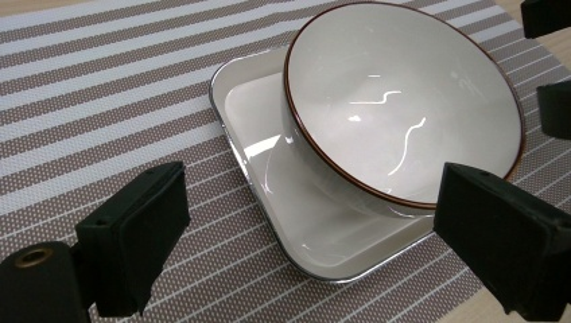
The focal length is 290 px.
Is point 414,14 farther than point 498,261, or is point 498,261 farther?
point 414,14

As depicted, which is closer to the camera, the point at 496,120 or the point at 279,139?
the point at 496,120

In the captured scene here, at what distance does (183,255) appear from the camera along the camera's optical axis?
155 millimetres

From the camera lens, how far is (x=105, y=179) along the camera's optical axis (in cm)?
16.7

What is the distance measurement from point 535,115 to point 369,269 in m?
0.20

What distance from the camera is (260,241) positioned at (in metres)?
0.16

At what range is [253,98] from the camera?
20.3cm

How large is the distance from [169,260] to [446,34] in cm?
19.3

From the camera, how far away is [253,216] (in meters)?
0.17

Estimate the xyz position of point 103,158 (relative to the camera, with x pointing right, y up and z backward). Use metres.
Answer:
(-0.108, 0.002, -0.172)

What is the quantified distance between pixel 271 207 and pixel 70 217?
108 millimetres

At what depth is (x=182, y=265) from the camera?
153mm

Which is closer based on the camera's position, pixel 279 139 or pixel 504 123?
pixel 504 123

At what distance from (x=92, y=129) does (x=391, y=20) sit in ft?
0.62

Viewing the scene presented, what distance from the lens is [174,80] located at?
0.20 meters

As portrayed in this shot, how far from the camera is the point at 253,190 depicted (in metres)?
0.16

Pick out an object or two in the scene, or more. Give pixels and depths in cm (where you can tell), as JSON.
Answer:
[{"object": "bowl", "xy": [404, 101]}, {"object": "square dish", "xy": [306, 245], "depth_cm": 16.4}]

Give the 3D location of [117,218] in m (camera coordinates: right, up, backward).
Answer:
(-0.037, -0.012, -0.063)
